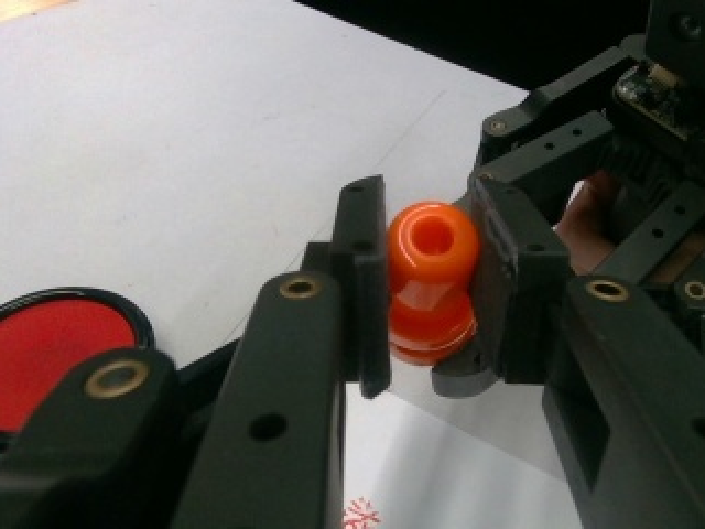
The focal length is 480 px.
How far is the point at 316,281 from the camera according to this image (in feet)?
0.25

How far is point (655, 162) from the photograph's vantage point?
13.8cm

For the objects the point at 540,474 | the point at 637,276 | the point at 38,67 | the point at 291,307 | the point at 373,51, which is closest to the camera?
the point at 291,307

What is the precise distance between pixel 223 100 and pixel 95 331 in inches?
8.26

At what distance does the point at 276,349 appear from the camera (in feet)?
0.21

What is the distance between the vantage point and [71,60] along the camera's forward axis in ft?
1.15

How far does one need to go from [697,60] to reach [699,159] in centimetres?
2.7

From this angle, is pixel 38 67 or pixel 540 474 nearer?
pixel 540 474

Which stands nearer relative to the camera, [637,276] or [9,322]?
[637,276]

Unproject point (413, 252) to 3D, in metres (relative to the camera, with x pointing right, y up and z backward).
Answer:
(0.012, 0.002, -0.096)

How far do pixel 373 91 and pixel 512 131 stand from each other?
266 millimetres

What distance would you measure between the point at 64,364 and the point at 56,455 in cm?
15.5

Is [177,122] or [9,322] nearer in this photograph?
[9,322]

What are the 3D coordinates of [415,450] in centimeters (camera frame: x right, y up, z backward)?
(2.5, -7.4, -18.8)

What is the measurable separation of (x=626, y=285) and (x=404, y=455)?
0.14m

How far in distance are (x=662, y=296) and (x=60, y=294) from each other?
21.3 cm

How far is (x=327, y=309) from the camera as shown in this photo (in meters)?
0.07

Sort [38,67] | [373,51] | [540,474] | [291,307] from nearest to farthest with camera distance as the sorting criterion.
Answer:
[291,307] → [540,474] → [38,67] → [373,51]

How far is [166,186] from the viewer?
275 millimetres

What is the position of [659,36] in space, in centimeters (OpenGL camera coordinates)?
(8.8, 6.6, -12.9)

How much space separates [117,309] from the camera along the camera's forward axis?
0.657ft

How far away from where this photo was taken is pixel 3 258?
0.22m

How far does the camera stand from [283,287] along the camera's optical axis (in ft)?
0.25
